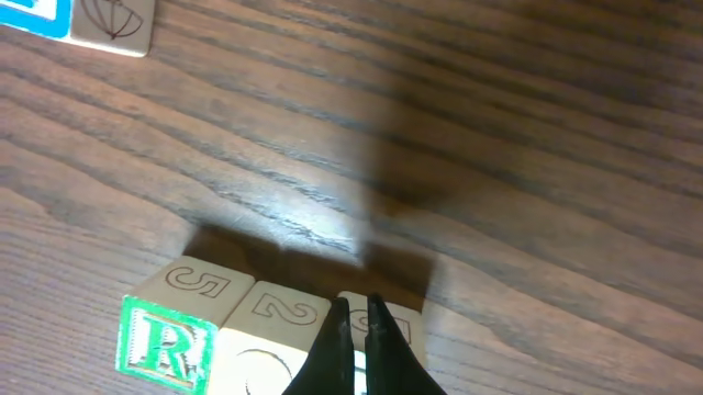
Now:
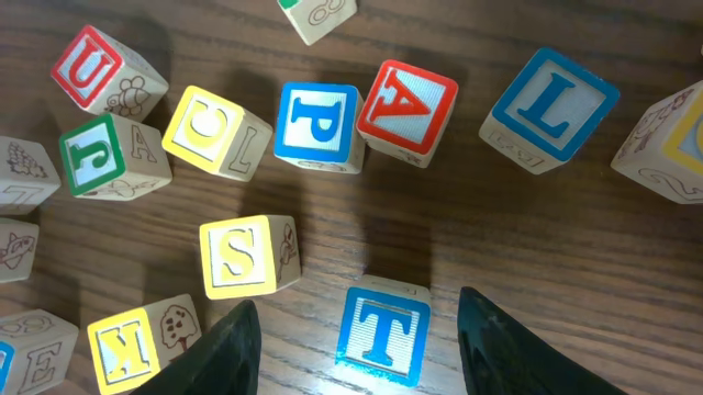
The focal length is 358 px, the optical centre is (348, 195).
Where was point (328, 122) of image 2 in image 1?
out of view
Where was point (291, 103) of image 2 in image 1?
out of view
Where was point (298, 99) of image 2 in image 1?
out of view
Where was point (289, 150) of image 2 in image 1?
out of view
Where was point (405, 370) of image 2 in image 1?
[54, 12]
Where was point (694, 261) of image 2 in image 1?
out of view
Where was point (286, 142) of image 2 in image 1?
out of view
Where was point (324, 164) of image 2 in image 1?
out of view
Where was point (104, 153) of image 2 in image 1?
out of view
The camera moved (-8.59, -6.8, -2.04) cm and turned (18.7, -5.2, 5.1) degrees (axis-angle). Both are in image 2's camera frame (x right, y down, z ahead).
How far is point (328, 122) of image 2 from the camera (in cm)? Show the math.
Match in image 1: out of view, so can't triangulate
Estimated depth ≈ 13.5 cm
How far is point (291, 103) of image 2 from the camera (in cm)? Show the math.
Match in image 1: out of view, so can't triangulate
Estimated depth ≈ 13.8 cm
